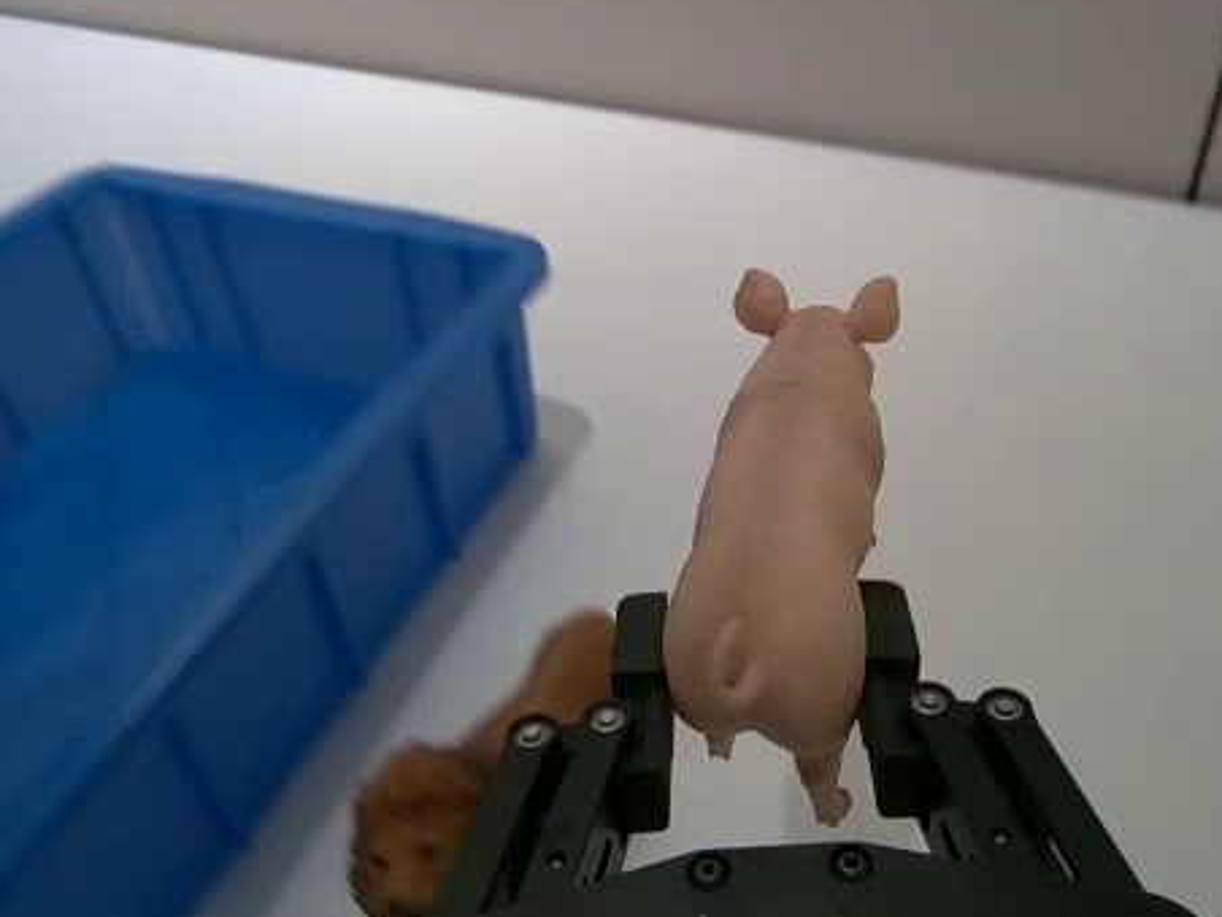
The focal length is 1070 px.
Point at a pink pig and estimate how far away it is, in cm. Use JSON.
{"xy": [769, 628], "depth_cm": 15.3}
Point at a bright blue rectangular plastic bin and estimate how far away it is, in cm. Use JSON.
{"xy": [198, 420], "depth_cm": 36.0}
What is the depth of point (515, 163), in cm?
51.8
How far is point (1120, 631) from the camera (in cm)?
29.7
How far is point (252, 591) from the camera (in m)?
0.220
